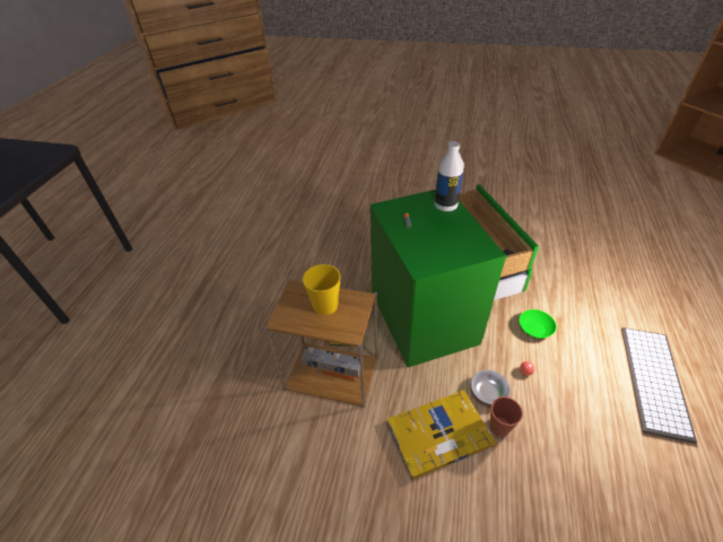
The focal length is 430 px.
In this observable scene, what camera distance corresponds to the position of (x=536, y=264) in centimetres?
162.2

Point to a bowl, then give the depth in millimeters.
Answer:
(538, 323), 1422 millimeters

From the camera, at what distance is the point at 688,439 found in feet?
3.698

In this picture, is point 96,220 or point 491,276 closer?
point 491,276

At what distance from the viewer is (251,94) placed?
260.1 cm

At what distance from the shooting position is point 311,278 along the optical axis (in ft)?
3.524

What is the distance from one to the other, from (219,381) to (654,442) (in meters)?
1.238

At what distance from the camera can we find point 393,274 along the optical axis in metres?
1.209

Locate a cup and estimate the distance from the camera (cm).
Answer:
[322, 281], 109.9 cm

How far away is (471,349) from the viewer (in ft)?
4.474

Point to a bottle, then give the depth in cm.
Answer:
[449, 178], 115.8 cm

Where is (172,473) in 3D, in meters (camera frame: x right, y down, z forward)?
(-0.498, 0.534, 1.122)

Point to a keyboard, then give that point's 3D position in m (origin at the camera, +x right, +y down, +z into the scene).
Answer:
(656, 386), at (0.855, 0.335, 1.233)

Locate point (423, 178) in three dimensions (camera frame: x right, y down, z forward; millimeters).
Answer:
(297, -444, 2056)

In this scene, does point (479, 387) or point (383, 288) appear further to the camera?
point (383, 288)

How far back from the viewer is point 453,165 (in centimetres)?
113.5

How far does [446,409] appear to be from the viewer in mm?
1202

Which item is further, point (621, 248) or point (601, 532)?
point (621, 248)

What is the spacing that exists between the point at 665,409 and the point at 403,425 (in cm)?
73.0

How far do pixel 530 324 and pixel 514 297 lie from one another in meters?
0.126

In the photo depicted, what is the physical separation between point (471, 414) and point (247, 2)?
234.4 cm
